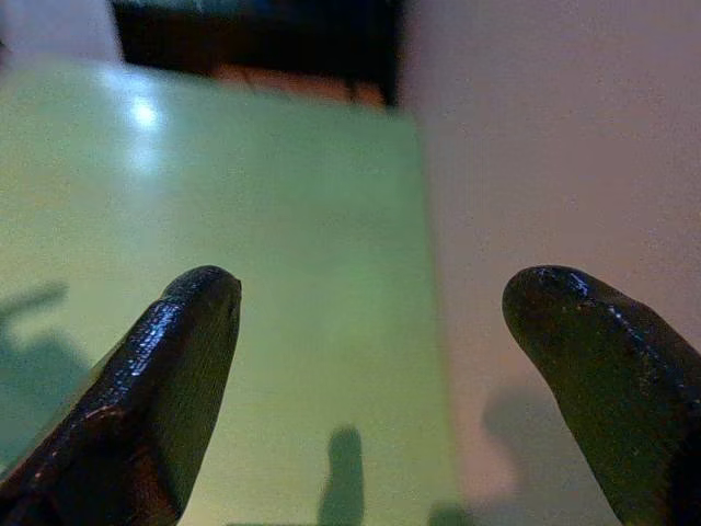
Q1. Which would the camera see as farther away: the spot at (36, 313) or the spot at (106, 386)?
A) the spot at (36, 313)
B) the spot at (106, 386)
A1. A) the spot at (36, 313)

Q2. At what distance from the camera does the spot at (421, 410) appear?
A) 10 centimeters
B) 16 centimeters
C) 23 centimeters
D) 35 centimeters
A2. C) 23 centimeters

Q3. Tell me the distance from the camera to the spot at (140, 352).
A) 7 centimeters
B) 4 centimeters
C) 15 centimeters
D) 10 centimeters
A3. A) 7 centimeters

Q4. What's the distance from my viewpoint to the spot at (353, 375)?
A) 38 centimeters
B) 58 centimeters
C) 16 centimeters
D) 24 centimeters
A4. D) 24 centimeters

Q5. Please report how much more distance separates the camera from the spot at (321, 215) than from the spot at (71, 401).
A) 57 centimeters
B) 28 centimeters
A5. B) 28 centimeters

